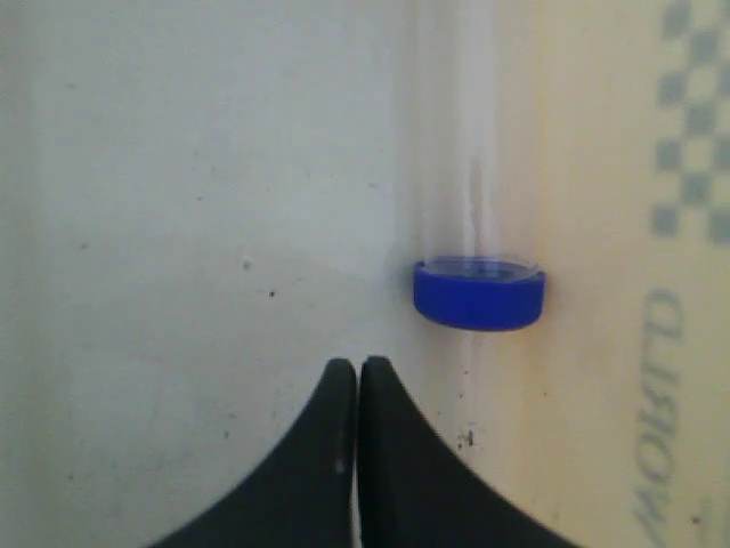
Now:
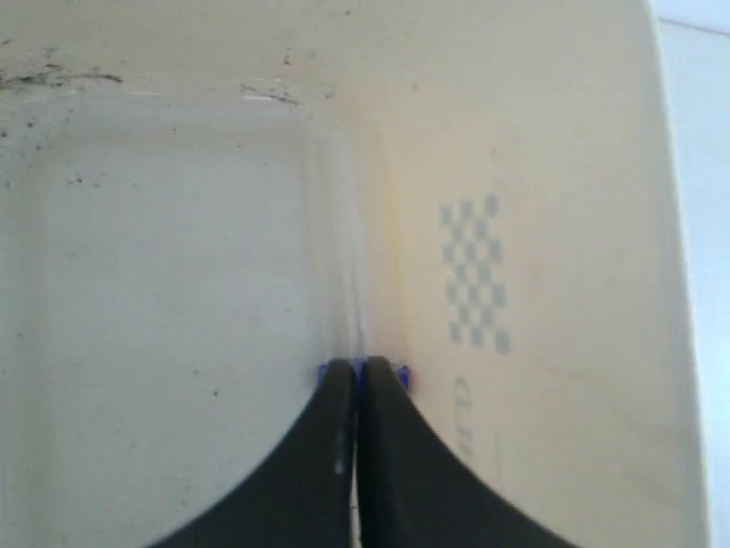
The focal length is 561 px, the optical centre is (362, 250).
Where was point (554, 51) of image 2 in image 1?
out of view
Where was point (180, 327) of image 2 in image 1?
[226, 201]
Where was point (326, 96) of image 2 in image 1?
out of view
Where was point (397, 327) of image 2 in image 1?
[530, 215]
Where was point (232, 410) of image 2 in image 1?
[297, 319]
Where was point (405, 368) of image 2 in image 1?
[541, 275]
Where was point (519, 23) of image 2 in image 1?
out of view
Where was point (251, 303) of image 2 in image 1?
[324, 172]
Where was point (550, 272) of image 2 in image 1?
out of view
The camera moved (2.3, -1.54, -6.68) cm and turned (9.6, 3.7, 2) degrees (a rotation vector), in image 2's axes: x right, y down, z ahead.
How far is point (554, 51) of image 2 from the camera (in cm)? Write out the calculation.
Same point in image 1: out of view, so can't triangulate
Depth ≈ 11.9 cm
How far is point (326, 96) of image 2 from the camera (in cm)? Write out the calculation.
Same point in image 1: out of view, so can't triangulate
Depth ≈ 22.5 cm
